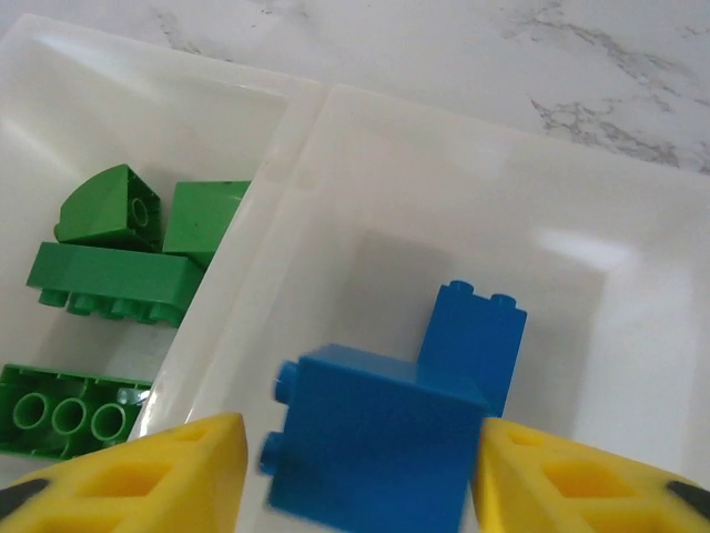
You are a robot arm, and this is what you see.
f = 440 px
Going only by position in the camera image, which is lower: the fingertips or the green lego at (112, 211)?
In the camera image, the fingertips appear lower than the green lego at (112, 211).
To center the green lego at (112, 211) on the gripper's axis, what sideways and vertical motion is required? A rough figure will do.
The alignment correction needed for the green lego at (112, 211) in the end effector's frame is 101 mm left and 19 mm up.
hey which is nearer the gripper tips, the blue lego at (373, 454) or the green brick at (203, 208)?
Of the two candidates, the blue lego at (373, 454) and the green brick at (203, 208), the one nearest the TCP is the blue lego.
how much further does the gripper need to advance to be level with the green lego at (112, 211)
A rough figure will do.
The fingertips would come level with the green lego at (112, 211) after a forward move of 101 mm.
